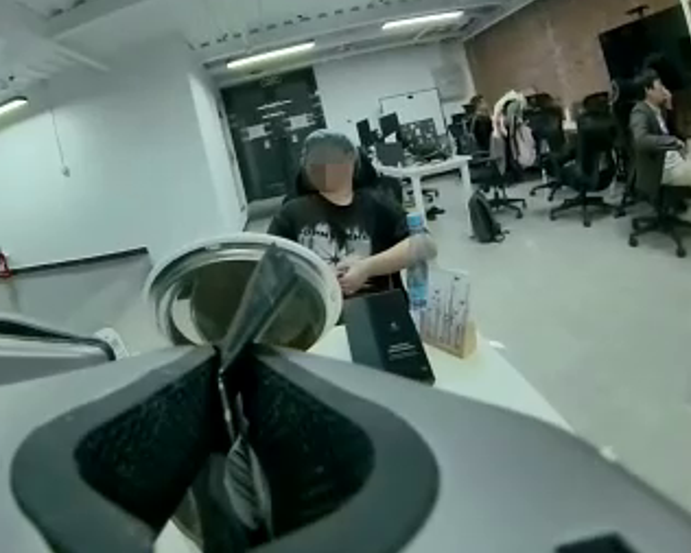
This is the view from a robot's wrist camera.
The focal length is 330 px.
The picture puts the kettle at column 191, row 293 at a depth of 0.6ft.
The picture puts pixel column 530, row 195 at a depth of 13.2ft.
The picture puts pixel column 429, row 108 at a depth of 15.3ft.
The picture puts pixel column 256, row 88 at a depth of 13.7ft.
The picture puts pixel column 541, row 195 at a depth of 13.1ft.
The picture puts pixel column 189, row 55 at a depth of 10.1ft.
